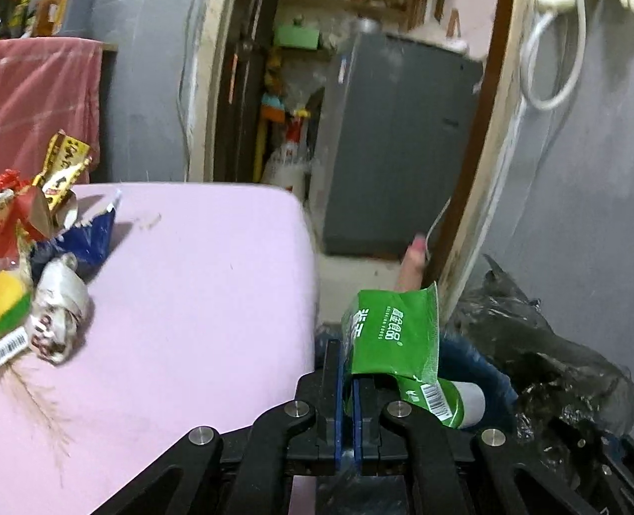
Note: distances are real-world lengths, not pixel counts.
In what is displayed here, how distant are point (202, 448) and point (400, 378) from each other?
2.67 inches

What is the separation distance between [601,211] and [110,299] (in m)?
0.759

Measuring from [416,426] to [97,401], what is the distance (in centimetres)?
13.9

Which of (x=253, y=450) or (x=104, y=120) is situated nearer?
(x=253, y=450)

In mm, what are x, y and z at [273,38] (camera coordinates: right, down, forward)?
(-255, -1167, 1311)

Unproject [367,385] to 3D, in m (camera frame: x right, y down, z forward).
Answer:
(0.016, 0.042, 0.092)

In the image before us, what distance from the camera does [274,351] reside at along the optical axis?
152mm

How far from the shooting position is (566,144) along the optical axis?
504 mm

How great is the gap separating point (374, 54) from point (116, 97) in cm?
75.4

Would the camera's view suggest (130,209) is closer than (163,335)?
No

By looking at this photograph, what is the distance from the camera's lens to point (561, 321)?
50.4cm

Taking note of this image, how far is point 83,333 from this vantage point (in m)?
0.137

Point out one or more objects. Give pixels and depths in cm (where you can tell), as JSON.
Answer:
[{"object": "blue-rimmed bin", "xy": [486, 373]}, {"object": "green wrapper", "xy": [394, 333], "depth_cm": 10.7}, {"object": "pink table", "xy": [182, 284], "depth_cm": 19.2}]

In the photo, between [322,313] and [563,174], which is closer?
[563,174]

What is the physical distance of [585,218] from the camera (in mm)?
459

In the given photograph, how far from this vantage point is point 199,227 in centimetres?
26.8

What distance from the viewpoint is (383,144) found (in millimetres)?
971

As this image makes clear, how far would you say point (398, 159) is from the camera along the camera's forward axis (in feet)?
3.282
